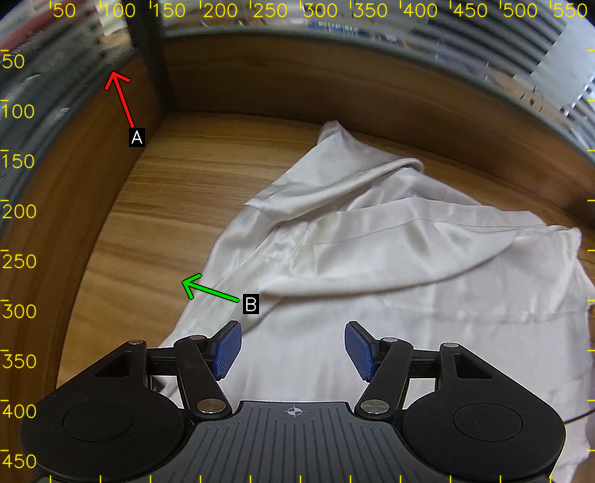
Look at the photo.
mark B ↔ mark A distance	250 millimeters
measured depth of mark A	201 millimeters
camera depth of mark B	252 millimeters
